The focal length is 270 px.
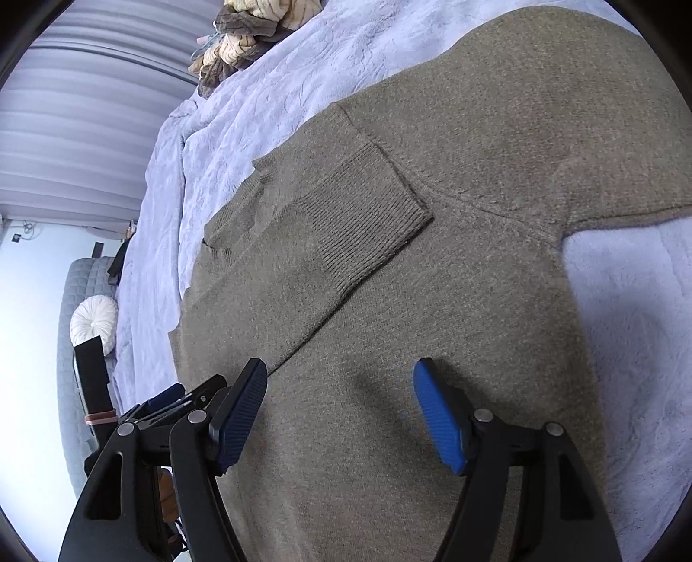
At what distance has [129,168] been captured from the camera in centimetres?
114.4

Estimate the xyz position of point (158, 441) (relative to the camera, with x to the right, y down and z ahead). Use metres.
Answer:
(-0.059, 0.047, 0.061)

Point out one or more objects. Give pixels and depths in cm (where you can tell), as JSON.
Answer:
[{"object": "sweater", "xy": [432, 302], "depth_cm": 11.9}, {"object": "white round cushion", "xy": [93, 322]}]

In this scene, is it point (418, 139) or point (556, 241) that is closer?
point (556, 241)

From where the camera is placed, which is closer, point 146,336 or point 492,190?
point 492,190

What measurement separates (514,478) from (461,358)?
0.065 meters

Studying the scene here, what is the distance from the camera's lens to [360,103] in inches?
6.10

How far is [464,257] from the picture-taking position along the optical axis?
0.111 metres

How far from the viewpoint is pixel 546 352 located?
8.3 cm

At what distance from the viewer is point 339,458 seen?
13.9 centimetres

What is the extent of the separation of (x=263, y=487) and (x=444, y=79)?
1.087 ft

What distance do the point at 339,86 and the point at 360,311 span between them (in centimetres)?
18.6

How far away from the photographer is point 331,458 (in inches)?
5.57

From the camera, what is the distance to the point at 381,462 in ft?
0.404

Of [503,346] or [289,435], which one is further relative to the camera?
[289,435]

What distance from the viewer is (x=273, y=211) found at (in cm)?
20.5

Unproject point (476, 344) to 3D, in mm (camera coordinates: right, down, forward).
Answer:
(59, 21, 103)

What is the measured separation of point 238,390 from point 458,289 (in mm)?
100
